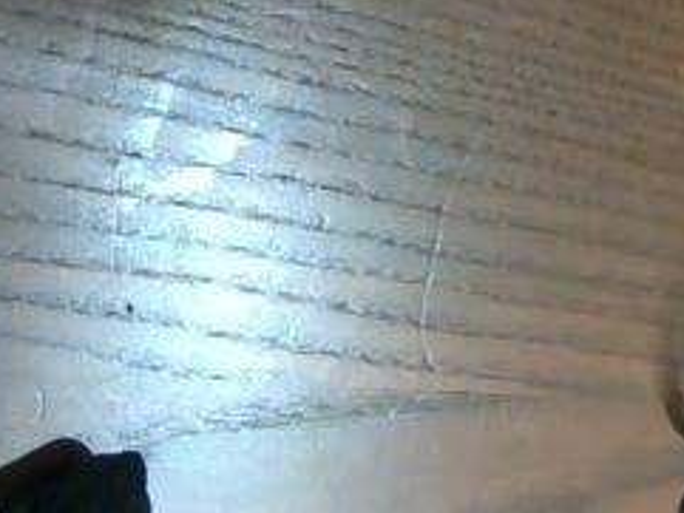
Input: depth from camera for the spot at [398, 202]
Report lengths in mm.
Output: 157
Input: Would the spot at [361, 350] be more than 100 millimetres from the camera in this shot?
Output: yes
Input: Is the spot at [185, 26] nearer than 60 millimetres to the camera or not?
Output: no
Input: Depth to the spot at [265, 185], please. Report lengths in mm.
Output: 152
